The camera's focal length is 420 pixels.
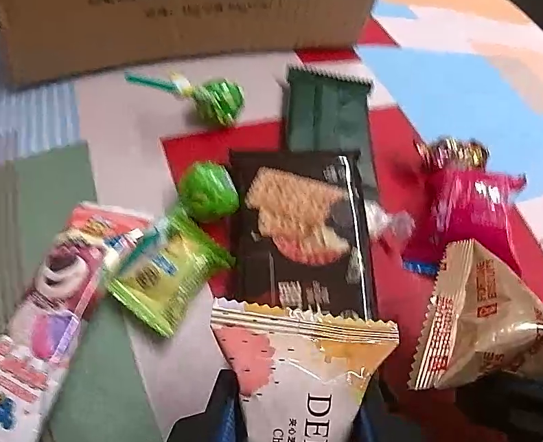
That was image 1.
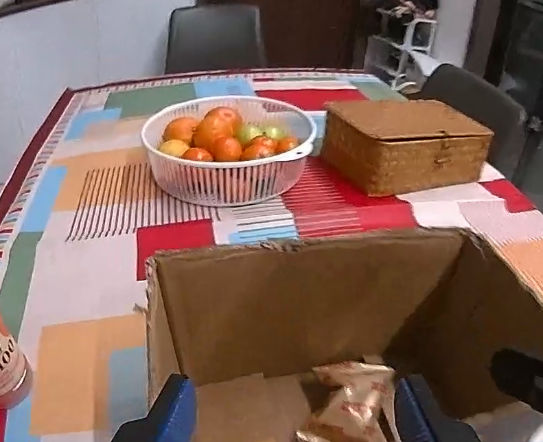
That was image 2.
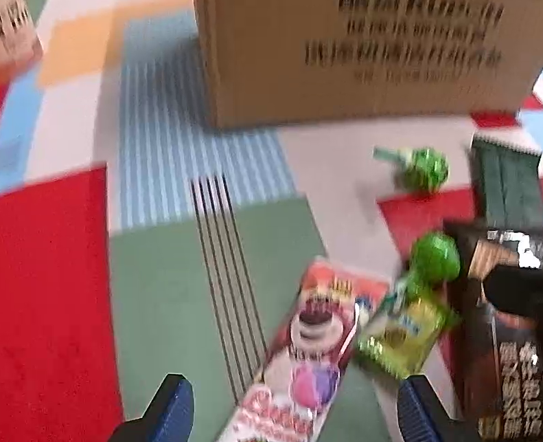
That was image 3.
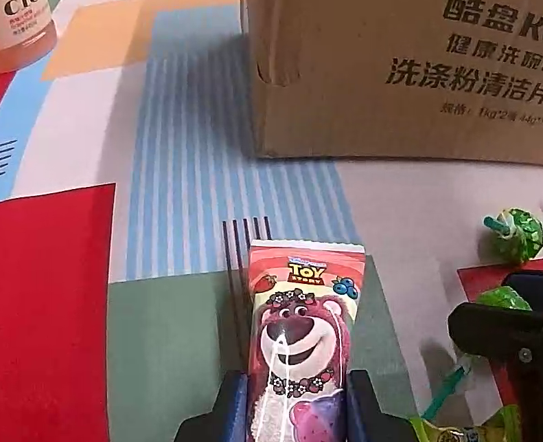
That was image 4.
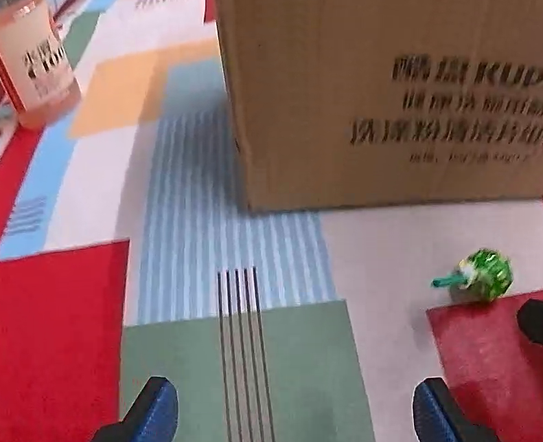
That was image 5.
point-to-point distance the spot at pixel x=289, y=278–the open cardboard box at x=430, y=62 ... 0.120 meters
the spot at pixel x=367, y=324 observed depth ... 0.187 meters
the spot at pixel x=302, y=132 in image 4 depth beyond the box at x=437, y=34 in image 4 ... 0.040 meters
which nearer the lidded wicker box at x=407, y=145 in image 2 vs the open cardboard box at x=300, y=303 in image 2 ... the open cardboard box
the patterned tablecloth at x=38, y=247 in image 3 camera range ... 0.212 meters
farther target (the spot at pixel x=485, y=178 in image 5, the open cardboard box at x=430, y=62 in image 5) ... the spot at pixel x=485, y=178 in image 5
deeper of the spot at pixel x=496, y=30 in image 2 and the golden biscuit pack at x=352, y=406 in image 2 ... the spot at pixel x=496, y=30 in image 2
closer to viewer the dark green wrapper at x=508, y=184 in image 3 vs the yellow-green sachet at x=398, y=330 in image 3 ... the yellow-green sachet
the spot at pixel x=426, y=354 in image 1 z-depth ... 0.115 meters
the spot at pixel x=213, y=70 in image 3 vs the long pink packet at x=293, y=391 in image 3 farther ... the spot at pixel x=213, y=70 in image 3
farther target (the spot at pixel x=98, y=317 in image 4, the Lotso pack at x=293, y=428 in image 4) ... the spot at pixel x=98, y=317 in image 4
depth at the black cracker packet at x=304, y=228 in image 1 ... 0.170 meters
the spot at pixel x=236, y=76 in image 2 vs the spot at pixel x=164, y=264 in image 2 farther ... the spot at pixel x=236, y=76 in image 2
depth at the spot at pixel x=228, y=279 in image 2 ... 0.272 meters
